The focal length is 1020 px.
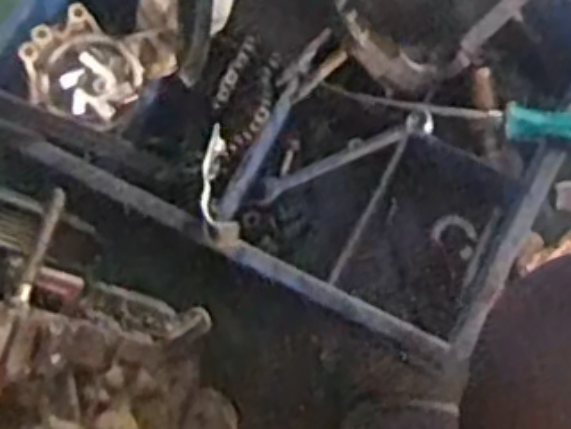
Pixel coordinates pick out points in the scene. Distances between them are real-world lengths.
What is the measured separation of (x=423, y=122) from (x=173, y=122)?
7.91 inches

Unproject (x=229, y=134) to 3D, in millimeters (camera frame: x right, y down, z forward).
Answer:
(-43, -62, 798)

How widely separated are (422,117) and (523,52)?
11.8 cm

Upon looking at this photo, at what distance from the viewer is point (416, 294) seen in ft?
2.731

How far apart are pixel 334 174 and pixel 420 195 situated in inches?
2.86

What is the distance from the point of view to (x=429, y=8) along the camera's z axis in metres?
0.782

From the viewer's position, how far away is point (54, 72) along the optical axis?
0.790 m

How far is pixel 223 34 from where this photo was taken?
795 millimetres

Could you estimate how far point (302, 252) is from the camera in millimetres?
829

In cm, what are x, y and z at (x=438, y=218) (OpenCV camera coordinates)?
(12.6, 0.4, 83.0)

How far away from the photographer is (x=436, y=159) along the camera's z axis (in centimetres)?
82.4

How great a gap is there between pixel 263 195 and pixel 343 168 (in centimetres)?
6.9

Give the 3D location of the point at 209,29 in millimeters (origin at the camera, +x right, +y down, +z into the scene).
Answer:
(-59, -144, 794)

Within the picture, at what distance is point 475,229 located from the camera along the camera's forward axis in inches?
32.56

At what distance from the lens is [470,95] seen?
0.819m

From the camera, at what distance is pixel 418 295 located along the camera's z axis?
83.3 centimetres

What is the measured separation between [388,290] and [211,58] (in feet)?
0.771

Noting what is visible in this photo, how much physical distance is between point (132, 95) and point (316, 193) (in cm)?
16.6
